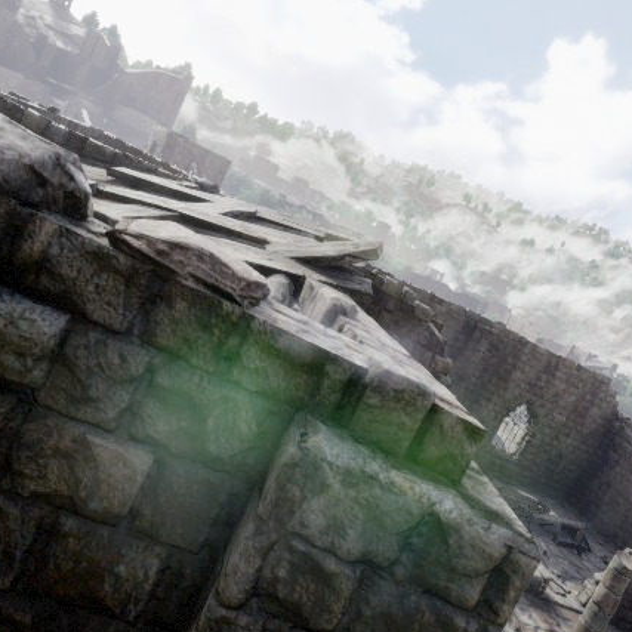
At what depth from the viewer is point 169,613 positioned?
2.47 metres

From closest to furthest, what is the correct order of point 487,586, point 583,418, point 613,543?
1. point 487,586
2. point 613,543
3. point 583,418

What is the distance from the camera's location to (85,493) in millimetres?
2298

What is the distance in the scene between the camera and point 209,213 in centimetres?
819

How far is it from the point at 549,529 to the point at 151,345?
2303 cm

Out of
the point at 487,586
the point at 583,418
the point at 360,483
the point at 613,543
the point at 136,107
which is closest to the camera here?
the point at 360,483

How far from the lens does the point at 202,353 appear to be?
2201 mm

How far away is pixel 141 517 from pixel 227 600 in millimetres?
566

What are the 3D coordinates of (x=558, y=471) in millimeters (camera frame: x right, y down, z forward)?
(13041, 8265, 24659)

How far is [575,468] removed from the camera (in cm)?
2471

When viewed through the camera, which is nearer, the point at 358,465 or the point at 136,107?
the point at 358,465

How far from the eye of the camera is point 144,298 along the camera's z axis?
6.97 ft

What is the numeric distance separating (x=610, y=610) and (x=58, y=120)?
21756 mm

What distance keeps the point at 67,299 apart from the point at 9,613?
58.2 inches

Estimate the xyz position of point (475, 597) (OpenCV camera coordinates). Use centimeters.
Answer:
(73, 126, 217)

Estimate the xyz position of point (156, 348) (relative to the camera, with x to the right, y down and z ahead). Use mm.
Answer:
(-685, 136, 2179)

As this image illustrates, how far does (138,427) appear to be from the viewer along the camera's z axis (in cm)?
225

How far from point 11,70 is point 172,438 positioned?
78.1m

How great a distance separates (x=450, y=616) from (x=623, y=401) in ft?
246

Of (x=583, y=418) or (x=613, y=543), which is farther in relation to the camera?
(x=583, y=418)

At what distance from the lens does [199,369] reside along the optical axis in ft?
7.27

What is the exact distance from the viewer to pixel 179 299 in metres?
2.14

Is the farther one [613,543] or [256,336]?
[613,543]
